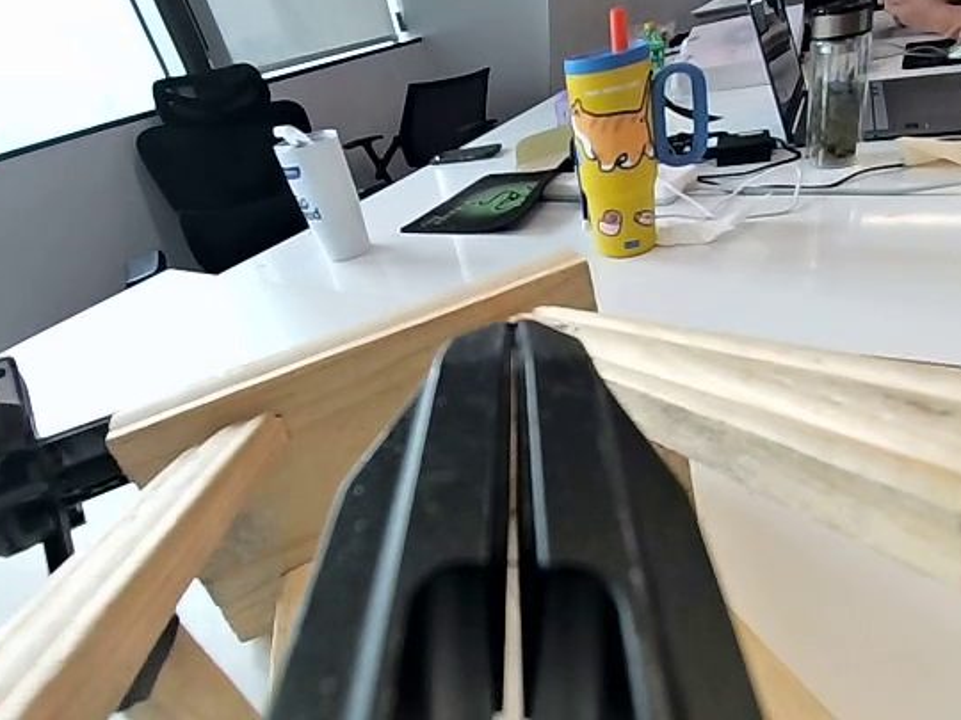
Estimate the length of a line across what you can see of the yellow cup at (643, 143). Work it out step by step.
Actual size ≈ 20.1 cm
Endpoints: (631, 49), (656, 243)
Size in pixels = √((656 - 631)² + (243 - 49)²) = 196 px
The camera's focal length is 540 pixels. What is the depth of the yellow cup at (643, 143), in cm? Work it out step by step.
Distance from the camera = focal length × actual size / size in pixels = 540 × 20.1 / 196 = 55.4 cm
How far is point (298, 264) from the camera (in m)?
0.82
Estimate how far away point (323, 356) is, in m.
0.18
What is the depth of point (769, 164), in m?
0.74
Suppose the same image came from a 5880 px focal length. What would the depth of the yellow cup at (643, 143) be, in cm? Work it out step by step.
Distance from the camera = focal length × actual size / size in pixels = 5880 × 20.1 / 196 = 603.0 cm
